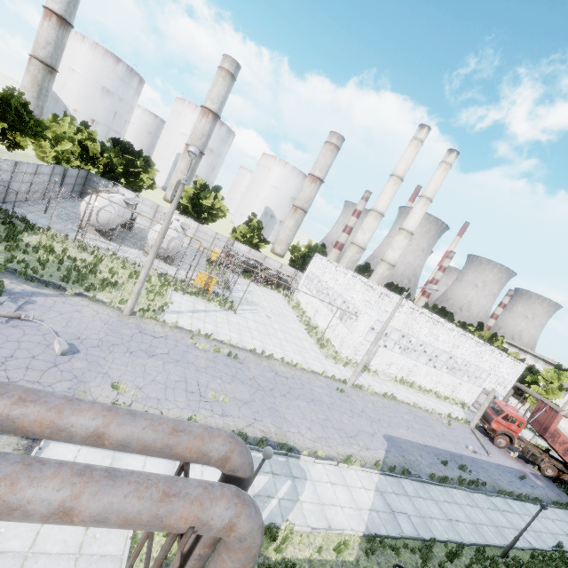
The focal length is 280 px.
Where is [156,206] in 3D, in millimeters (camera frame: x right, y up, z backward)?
(-18260, 11134, -40719)

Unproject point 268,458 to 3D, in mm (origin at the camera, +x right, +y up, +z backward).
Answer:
(-421, -4728, -7699)

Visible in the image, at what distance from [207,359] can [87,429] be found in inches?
527

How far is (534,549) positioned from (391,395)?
1176cm

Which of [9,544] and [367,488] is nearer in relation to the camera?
[9,544]

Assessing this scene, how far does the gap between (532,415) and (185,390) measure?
34324 mm

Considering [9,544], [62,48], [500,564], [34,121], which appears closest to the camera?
[9,544]

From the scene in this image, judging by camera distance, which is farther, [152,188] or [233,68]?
[233,68]

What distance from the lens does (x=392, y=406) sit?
24297 mm

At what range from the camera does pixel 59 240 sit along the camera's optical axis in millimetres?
21922

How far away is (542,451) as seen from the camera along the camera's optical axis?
1080 inches

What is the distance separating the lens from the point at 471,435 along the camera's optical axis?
88.9ft

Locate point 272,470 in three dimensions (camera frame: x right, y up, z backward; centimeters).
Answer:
(-49, -771, -1173)

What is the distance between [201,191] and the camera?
44.9 metres

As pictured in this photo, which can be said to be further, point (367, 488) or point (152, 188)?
point (152, 188)

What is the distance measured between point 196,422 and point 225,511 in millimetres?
1465

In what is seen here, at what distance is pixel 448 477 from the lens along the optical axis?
17.3m

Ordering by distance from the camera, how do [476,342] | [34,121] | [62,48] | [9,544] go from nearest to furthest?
1. [9,544]
2. [34,121]
3. [476,342]
4. [62,48]

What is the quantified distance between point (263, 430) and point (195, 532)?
420 inches

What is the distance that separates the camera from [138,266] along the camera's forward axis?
2522cm

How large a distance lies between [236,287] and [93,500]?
3201 cm

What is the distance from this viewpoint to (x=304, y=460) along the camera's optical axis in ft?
43.4

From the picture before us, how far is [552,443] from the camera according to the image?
26.0 metres
